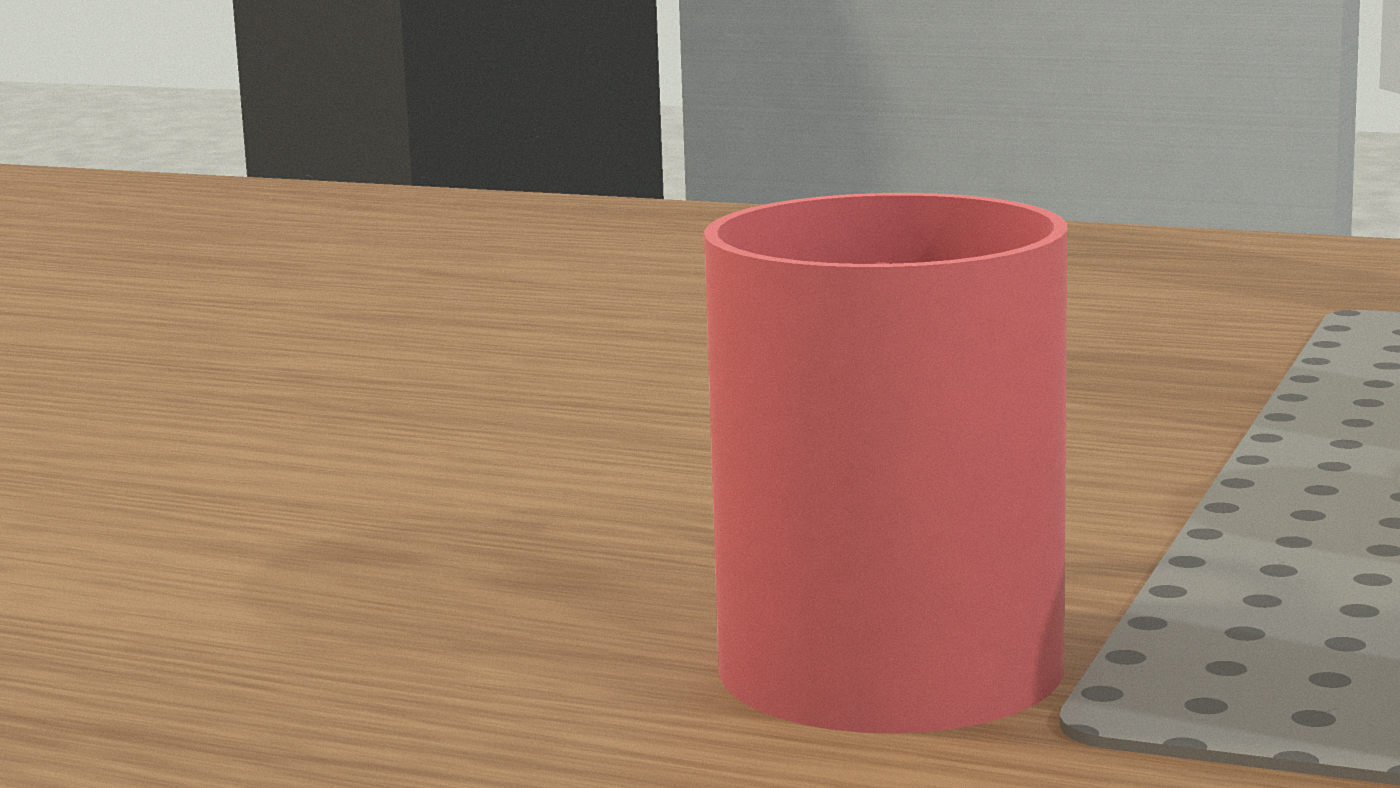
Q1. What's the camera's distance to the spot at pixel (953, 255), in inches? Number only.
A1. 24.1

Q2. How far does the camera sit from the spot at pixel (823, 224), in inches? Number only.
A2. 24.2

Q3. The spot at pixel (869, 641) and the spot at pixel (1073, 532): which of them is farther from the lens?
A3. spot at pixel (1073, 532)

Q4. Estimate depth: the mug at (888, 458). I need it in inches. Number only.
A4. 21.6

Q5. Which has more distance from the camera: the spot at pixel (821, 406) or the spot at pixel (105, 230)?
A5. spot at pixel (105, 230)

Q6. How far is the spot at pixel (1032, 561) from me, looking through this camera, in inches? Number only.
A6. 22.4

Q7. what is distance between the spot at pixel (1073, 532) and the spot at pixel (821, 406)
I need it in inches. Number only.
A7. 6.7

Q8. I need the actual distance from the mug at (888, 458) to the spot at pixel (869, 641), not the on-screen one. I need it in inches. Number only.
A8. 1.7

